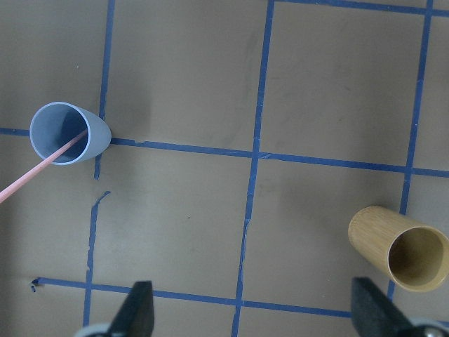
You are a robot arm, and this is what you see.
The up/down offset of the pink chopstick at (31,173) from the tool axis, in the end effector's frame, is 3.2 centimeters up.
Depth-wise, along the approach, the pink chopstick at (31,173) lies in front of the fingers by 22.5 centimeters.
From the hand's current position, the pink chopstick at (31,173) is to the left.
